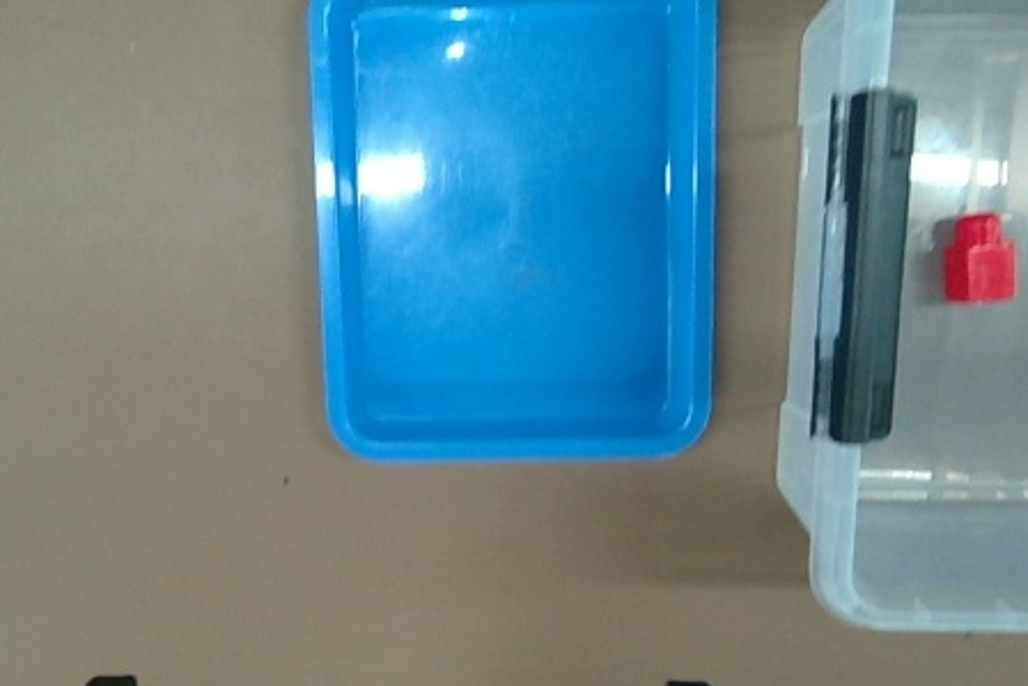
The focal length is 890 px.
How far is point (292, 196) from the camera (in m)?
0.625
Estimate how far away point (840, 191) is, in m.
0.450
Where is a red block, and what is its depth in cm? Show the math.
Position in the image: (978, 260)
Endpoints: (980, 214), (980, 301)
Size in the image = 301 − 214 = 87 px
True size ≈ 5.7 cm
Distance from the camera = focal length × true size / size in the image = 890 × 5.7 / 87 = 58.3 cm
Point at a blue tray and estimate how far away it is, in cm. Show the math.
Position in the image: (512, 106)
Endpoints: (317, 207), (712, 201)
Size in the image = √((712 − 317)² + (207 − 201)²) = 395 px
True size ≈ 26.5 cm
Distance from the camera = focal length × true size / size in the image = 890 × 26.5 / 395 = 59.7 cm
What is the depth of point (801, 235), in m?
0.608
